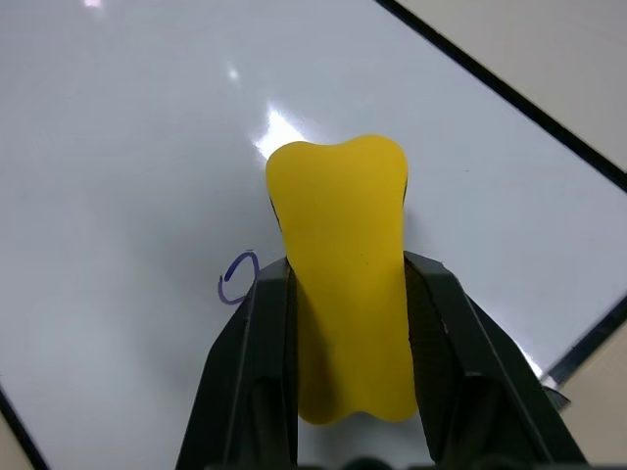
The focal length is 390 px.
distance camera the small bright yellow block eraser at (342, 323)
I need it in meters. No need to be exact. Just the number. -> 0.09
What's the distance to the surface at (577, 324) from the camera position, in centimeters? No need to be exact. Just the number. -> 11
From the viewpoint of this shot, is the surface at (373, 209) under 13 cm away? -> yes
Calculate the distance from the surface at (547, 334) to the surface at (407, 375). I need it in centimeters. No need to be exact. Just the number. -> 5
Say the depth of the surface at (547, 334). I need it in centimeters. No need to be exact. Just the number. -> 11
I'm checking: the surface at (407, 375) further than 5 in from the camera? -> no
